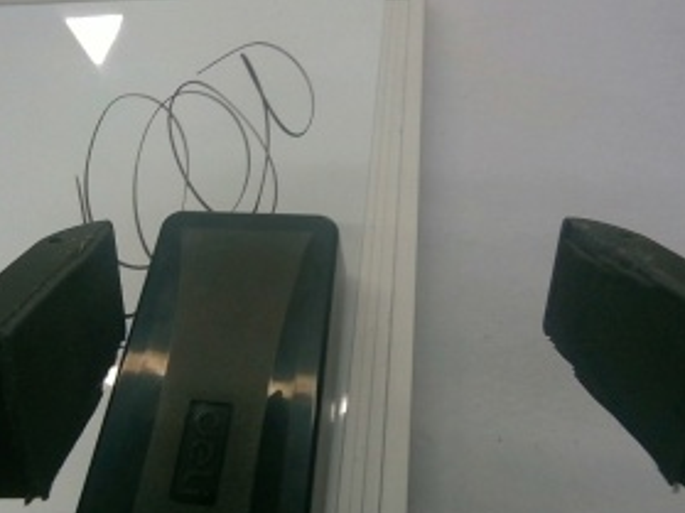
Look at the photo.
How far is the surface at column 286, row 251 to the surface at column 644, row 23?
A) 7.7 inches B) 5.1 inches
A) 7.7 inches
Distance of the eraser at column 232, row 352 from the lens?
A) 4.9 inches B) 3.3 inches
A) 4.9 inches
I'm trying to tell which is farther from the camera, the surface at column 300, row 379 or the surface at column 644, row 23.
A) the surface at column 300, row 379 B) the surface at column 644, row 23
B) the surface at column 644, row 23
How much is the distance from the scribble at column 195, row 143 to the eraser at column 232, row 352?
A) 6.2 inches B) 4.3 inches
B) 4.3 inches
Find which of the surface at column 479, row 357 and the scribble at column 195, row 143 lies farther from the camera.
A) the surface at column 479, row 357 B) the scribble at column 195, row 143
B) the scribble at column 195, row 143
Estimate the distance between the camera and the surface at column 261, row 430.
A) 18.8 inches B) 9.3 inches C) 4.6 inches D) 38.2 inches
C) 4.6 inches
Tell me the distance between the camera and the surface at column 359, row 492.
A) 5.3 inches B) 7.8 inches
A) 5.3 inches
